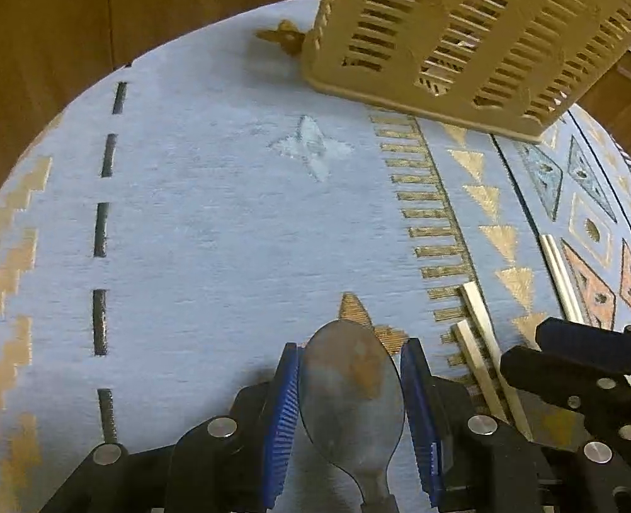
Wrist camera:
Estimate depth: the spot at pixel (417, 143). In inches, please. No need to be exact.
8
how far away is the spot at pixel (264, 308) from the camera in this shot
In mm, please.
152
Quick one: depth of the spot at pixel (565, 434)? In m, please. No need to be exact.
0.15
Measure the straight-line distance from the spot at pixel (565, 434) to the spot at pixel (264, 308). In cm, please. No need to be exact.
16
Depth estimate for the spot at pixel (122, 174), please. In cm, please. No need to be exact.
16
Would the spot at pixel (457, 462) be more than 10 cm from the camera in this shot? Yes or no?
no
